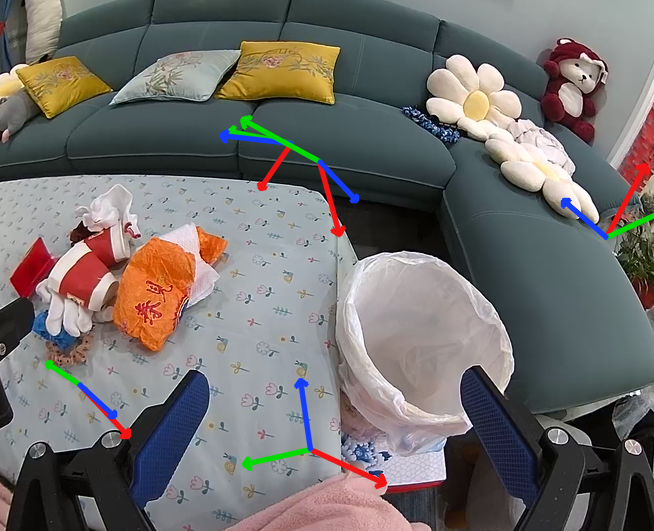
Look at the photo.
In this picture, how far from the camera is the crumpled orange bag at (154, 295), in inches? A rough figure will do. Close to 13 in.
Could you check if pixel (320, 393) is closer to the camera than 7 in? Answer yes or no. no
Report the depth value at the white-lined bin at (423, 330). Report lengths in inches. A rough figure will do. 21 in from the camera.
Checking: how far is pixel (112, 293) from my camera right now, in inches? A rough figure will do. It's about 13 in away.
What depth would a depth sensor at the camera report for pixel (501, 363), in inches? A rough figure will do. Roughly 15 in.
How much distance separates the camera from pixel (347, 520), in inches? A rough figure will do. The depth is 8 in.
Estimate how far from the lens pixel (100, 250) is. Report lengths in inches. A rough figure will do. It's about 14 in away.
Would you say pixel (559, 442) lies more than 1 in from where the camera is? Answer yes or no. yes
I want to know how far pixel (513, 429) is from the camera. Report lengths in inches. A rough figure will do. 3 in, roughly.
